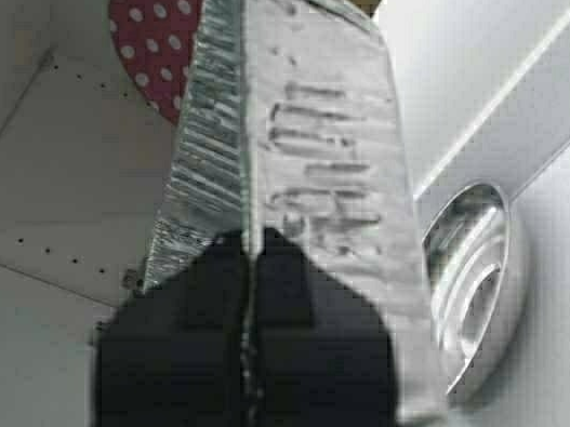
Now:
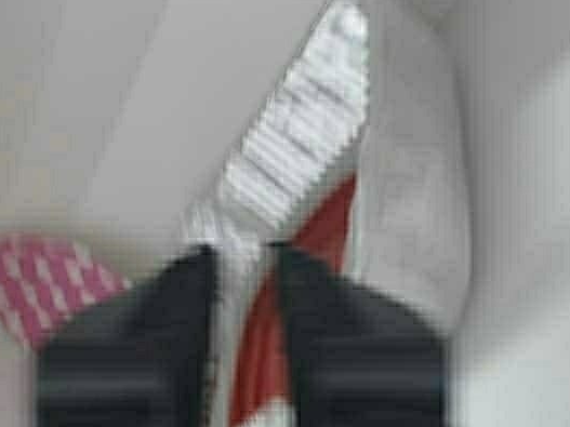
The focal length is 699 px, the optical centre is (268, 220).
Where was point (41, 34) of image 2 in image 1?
out of view
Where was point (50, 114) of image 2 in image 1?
out of view
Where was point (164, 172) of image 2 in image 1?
out of view
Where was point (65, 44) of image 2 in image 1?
out of view
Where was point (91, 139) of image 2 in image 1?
out of view
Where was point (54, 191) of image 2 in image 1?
out of view
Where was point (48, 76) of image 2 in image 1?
out of view
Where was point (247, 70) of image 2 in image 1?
out of view
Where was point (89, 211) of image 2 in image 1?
out of view
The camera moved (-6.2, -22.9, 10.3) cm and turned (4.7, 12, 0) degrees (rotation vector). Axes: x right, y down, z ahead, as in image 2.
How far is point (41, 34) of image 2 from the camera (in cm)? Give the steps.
Match in image 1: out of view, so can't triangulate
Estimated depth: about 46.0 cm
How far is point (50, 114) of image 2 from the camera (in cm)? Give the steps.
Match in image 1: out of view, so can't triangulate
Estimated depth: about 51.5 cm
